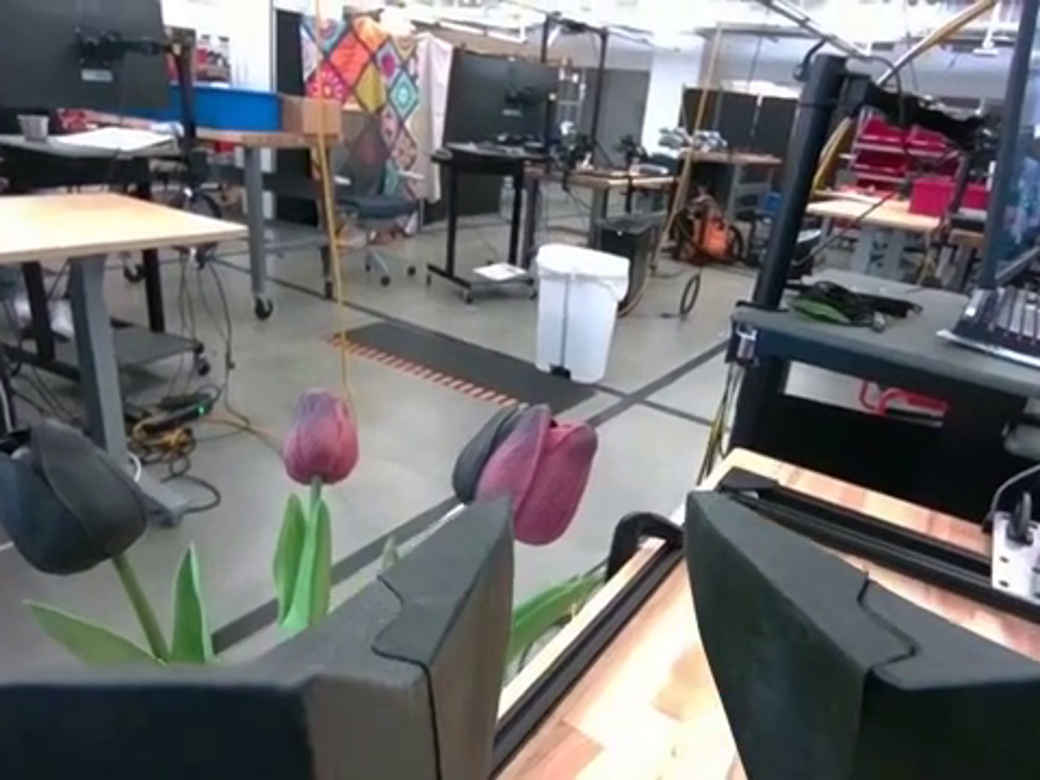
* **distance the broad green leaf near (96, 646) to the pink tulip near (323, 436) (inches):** 4.9
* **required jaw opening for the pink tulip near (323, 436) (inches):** 1.2
